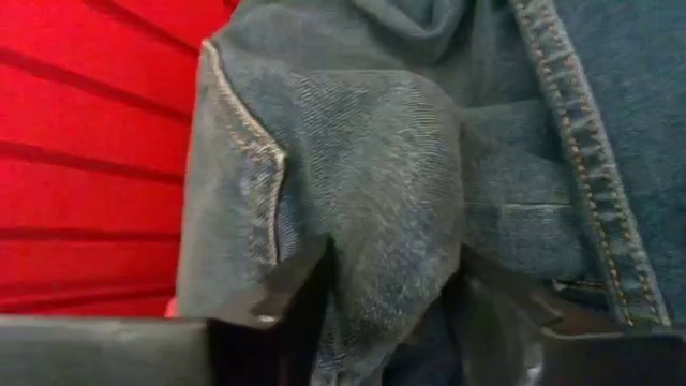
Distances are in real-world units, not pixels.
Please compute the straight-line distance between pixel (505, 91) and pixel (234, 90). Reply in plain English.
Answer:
4.5in or so.
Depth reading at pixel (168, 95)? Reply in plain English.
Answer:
Roughly 6.7in.
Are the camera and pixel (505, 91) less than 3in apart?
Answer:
no
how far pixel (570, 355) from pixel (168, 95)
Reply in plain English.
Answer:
Around 7.3in.
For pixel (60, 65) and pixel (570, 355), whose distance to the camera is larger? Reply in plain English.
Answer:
Pixel (60, 65) sits farther back.
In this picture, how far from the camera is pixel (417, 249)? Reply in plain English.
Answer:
Approximately 3.6in.
